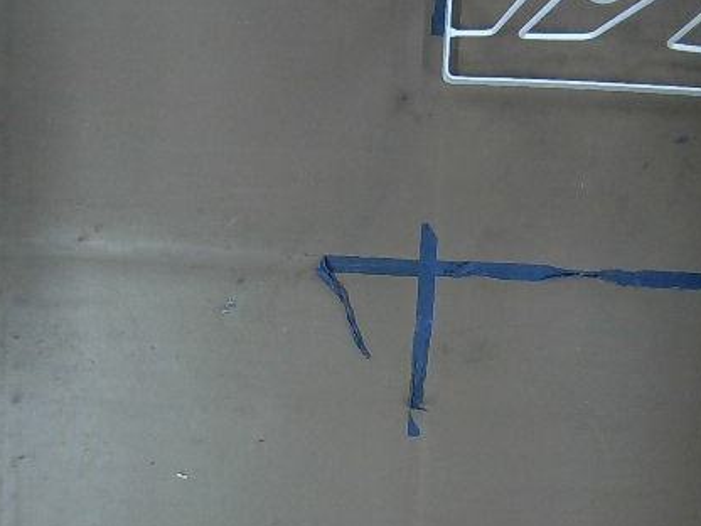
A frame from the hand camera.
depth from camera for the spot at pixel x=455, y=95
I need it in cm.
46.6 cm
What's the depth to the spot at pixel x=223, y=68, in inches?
18.3 in
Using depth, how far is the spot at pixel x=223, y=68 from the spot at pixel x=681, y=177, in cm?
27.7 cm
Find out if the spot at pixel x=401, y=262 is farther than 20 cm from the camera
yes
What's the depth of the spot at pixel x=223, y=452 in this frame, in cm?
47.2 cm
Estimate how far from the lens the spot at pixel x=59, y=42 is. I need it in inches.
18.2 in
